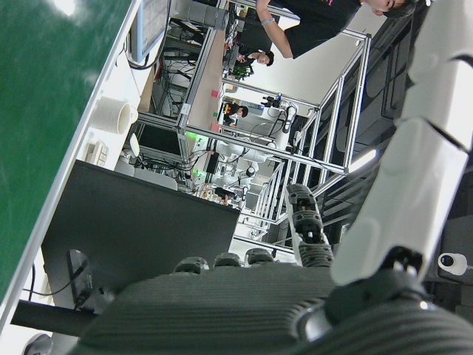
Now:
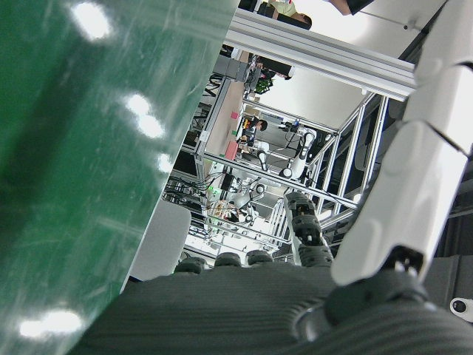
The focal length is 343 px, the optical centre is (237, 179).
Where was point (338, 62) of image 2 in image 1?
out of view
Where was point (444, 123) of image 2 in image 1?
moved
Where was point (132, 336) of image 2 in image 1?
on the gripper
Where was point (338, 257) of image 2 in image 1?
on the gripper
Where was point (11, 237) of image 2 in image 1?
out of view
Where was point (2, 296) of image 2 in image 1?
out of view
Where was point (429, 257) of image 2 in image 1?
on the gripper
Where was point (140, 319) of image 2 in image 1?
on the gripper
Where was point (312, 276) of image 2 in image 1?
on the gripper
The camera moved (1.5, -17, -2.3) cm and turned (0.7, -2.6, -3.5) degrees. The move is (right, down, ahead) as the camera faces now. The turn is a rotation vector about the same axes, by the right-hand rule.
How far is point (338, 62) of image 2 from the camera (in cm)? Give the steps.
Same point in image 1: out of view, so can't triangulate
Estimated depth: about 58.9 cm
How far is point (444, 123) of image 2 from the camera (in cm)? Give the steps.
Same point in image 1: it moved, so can't triangulate
Estimated depth: about 7.5 cm
